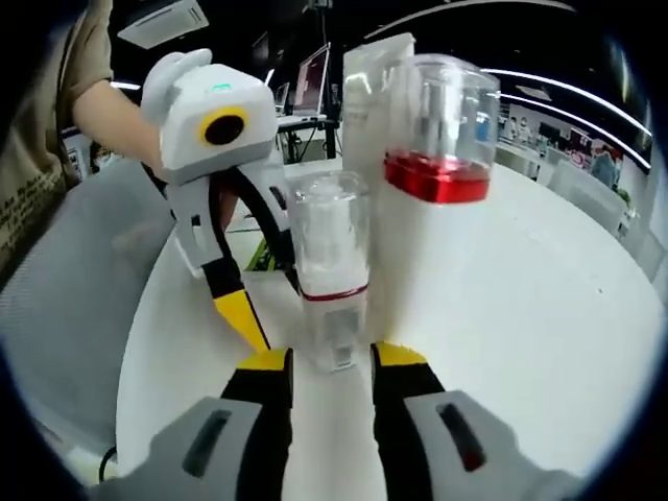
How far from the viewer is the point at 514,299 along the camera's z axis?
0.16 meters

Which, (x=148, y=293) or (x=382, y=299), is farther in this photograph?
(x=148, y=293)

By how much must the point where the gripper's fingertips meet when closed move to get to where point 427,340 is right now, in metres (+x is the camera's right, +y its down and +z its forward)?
(0.061, 0.014, 0.018)

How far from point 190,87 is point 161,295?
21.7 cm

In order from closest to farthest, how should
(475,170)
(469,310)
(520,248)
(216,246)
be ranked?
(475,170), (216,246), (469,310), (520,248)

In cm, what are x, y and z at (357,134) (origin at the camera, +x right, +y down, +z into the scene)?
(1.4, -6.2, 10.6)

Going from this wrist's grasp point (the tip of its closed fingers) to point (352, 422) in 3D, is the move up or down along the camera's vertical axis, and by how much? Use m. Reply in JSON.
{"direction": "down", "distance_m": 0.048}

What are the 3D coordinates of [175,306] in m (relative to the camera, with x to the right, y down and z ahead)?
(-0.160, 0.058, 0.178)

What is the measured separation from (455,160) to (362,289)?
0.198 ft

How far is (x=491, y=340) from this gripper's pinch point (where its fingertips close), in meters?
0.12

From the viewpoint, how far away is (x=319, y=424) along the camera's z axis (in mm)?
101

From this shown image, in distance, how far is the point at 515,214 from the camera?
0.31 m

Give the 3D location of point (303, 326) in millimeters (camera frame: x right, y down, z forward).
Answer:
(-23, 60, 165)

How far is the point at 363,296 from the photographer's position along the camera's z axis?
0.292 feet

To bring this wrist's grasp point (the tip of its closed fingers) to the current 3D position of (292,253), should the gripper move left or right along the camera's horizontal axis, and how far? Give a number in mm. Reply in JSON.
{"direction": "left", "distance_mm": 37}

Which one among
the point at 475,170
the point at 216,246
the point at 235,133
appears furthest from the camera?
the point at 216,246

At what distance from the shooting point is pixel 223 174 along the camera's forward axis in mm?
137

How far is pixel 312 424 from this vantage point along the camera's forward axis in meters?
0.10

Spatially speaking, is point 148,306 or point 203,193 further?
point 148,306

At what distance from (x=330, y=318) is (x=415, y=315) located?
0.140ft

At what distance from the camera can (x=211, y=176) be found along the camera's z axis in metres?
0.13

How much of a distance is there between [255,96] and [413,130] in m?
0.08

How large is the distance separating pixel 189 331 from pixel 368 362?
6.06 inches

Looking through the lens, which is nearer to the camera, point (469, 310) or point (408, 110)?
point (408, 110)

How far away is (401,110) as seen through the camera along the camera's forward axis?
0.08 m

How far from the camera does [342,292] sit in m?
0.08

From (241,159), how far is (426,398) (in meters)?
0.17
